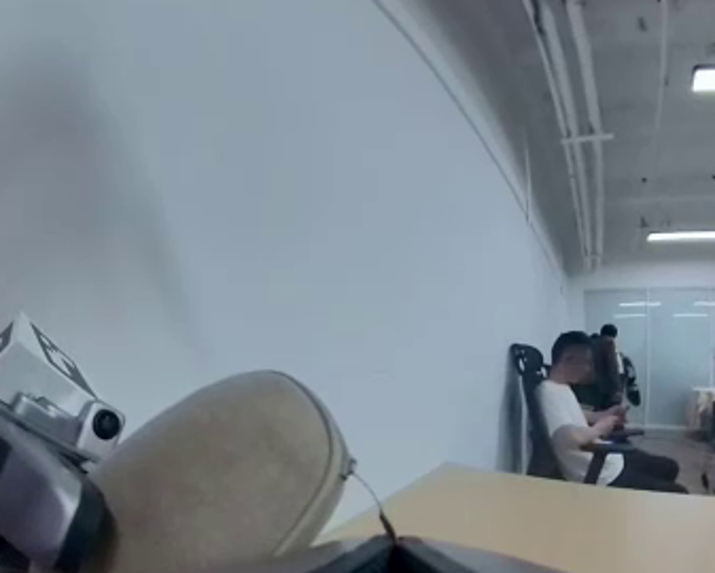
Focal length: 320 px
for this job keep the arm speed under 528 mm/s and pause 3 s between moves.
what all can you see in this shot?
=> there's a big tan object with a seam along its edge, a small camera-like device, a white block with black markings, a table, an office chair, two people, a wall and ceiling lights.
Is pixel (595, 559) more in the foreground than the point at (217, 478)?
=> No
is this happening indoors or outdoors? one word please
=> indoors
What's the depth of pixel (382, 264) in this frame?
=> About 76.1 cm
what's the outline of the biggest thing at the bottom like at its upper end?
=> it's rounded, like a smooth curved dome.
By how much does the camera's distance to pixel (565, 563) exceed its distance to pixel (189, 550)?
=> About 24.2 cm
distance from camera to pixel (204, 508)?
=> About 7.1 cm
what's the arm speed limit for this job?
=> the arm speed should stay under 528 mm/s.
